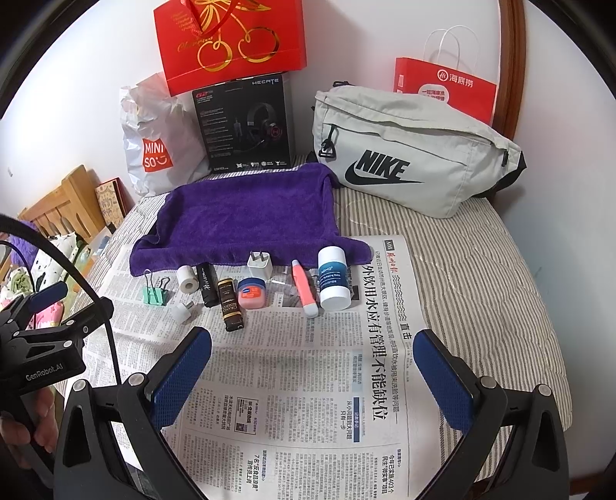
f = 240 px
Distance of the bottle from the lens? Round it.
about 0.27 m
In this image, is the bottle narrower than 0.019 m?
no
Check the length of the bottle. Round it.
about 0.08 m
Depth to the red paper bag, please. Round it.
about 0.33 m
